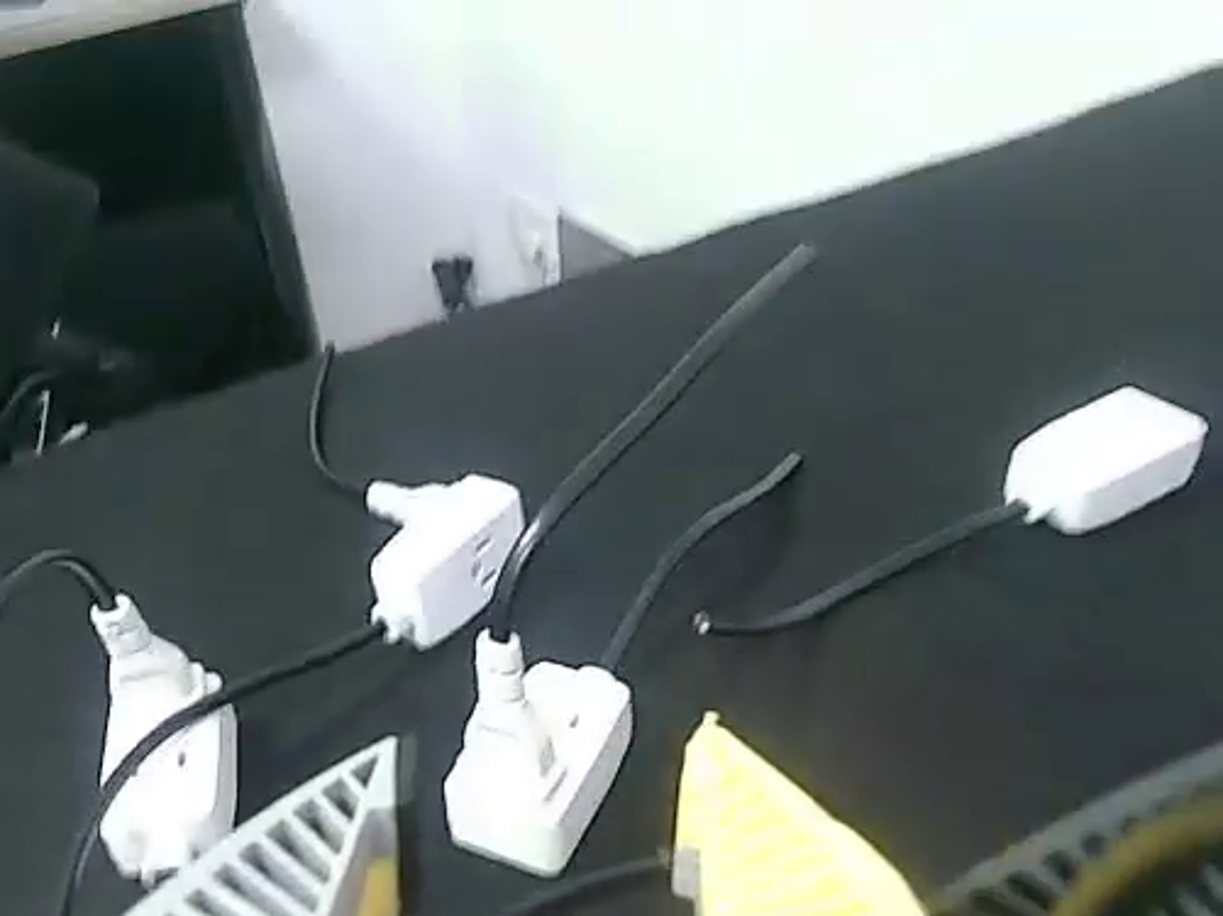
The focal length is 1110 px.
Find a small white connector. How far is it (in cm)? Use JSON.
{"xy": [438, 567], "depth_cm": 31.3}
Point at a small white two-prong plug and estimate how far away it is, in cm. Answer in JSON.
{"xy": [545, 738], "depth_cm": 25.0}
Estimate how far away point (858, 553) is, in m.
0.33
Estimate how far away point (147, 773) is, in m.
0.27
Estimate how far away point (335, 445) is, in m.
0.41
